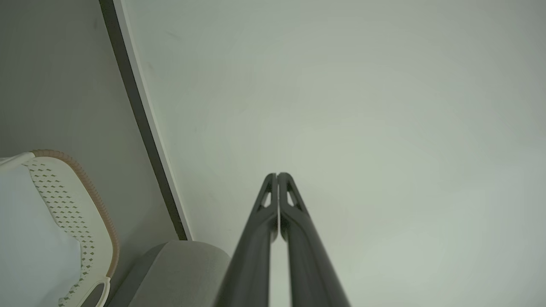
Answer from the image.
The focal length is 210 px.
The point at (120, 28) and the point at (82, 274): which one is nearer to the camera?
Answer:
the point at (82, 274)
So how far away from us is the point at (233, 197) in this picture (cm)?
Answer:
84.2 cm
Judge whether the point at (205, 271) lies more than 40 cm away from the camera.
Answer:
yes
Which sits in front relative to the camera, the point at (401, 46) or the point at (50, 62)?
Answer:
the point at (50, 62)
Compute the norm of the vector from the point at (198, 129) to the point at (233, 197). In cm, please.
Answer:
30.3 cm
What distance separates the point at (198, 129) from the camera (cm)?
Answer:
70.4 cm
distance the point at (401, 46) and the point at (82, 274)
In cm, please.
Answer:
93.3 cm
